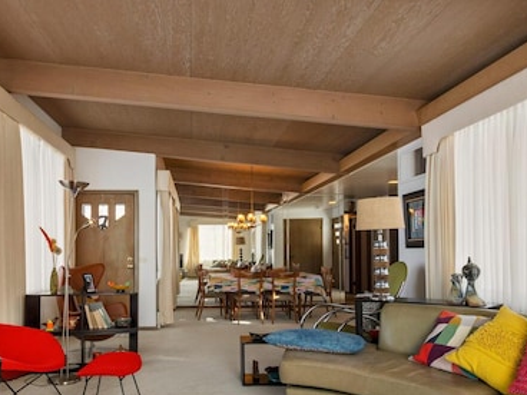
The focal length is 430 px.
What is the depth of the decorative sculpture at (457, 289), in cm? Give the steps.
Opposite edges: (456, 272), (456, 305)
True size: about 28.3 cm
Size in pixels = 305 - 272 = 33 px
Depth = focal length * true size / size in pixels = 430 * 28.3 / 33 = 368.8 cm
